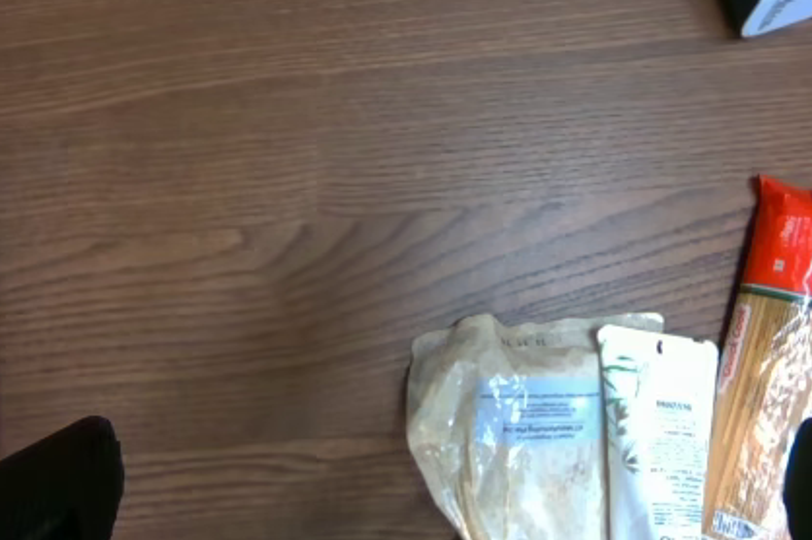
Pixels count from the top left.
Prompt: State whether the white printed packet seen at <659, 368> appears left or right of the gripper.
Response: right

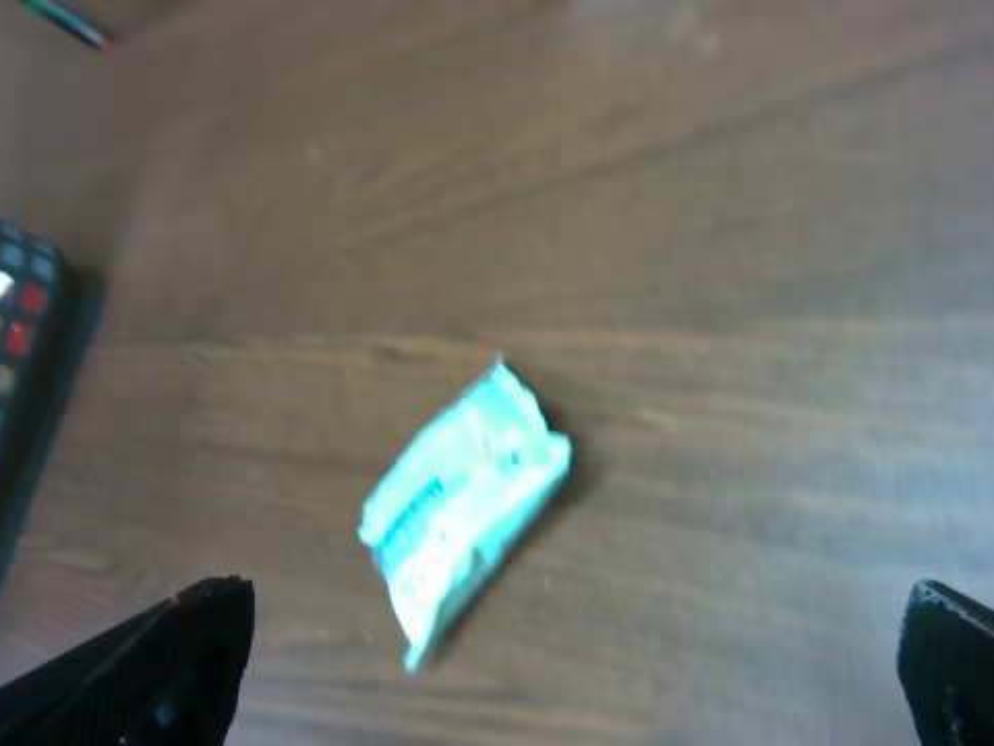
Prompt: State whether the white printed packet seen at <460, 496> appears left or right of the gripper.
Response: left

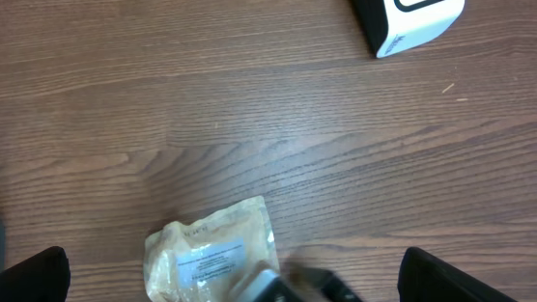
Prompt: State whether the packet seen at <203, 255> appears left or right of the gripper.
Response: left

